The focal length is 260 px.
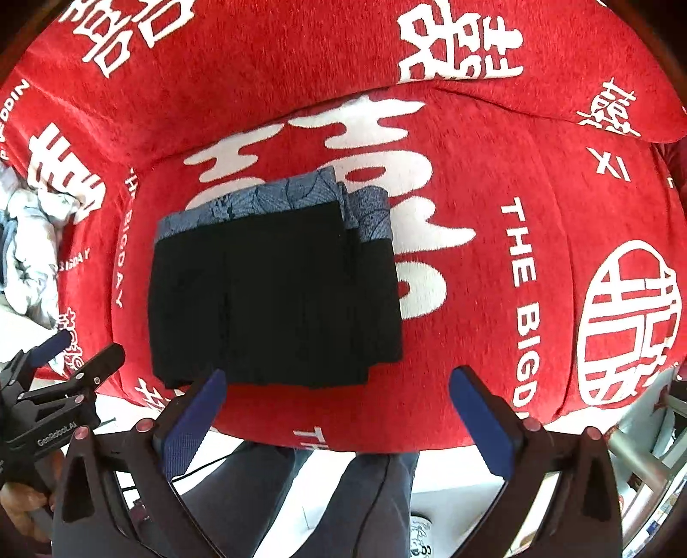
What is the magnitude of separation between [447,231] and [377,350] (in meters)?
0.15

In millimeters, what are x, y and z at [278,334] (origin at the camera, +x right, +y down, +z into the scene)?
(-55, 37, 230)

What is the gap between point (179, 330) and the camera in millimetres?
255

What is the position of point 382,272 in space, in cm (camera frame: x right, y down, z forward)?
(3.7, -1.7, 22.8)

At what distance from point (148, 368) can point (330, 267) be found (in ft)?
1.26

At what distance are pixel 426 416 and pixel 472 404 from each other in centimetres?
21.4

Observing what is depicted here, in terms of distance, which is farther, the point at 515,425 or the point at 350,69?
the point at 350,69

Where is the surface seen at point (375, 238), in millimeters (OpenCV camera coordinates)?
(31, -47, 228)

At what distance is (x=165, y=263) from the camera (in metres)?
0.26

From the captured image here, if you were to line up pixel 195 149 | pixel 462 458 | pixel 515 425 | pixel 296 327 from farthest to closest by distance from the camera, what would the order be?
pixel 462 458, pixel 195 149, pixel 296 327, pixel 515 425

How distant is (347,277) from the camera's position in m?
0.22

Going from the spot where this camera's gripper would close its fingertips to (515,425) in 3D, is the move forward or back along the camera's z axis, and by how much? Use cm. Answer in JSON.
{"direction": "back", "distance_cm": 6.5}

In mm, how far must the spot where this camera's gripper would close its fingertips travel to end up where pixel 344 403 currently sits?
183

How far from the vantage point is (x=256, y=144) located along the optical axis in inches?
12.41

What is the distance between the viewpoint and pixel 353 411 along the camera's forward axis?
0.942 ft

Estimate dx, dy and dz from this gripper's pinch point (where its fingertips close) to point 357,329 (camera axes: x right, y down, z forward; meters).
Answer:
(0.013, -0.006, 0.090)

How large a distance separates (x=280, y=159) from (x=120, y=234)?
0.39 m

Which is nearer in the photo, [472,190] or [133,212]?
[472,190]

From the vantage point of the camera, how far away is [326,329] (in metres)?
0.22

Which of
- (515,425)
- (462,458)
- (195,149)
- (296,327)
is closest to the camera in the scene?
(515,425)

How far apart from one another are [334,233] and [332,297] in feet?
0.18

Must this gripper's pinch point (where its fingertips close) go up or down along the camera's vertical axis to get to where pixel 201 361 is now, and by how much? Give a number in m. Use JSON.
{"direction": "down", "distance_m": 0.037}

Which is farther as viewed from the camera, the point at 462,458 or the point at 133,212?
the point at 462,458

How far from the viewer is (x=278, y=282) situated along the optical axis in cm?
23.2

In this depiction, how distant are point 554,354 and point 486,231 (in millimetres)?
174

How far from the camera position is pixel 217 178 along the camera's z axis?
32.7cm

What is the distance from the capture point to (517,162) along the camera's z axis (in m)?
0.25
